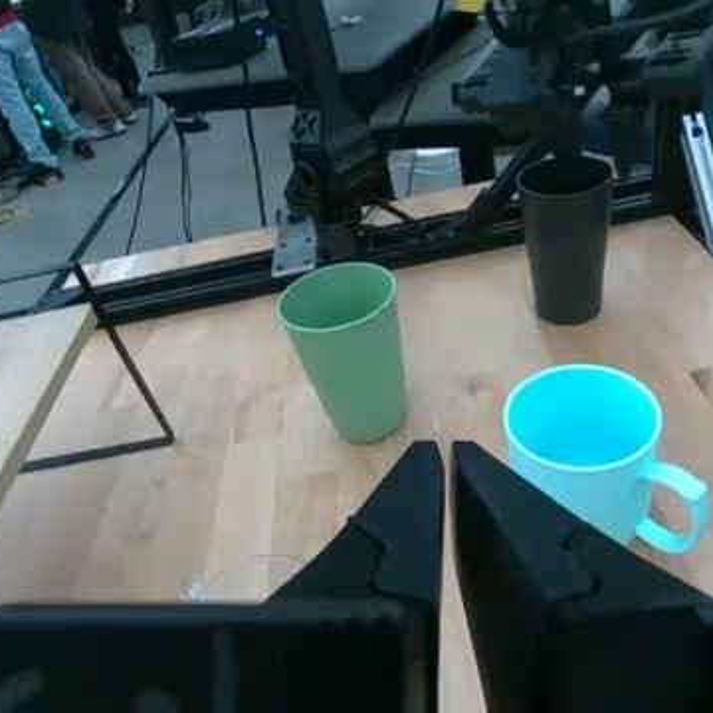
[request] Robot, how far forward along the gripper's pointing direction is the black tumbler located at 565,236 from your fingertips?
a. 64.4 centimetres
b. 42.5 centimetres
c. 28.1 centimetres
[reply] b
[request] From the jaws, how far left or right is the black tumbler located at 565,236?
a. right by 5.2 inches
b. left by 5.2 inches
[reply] a
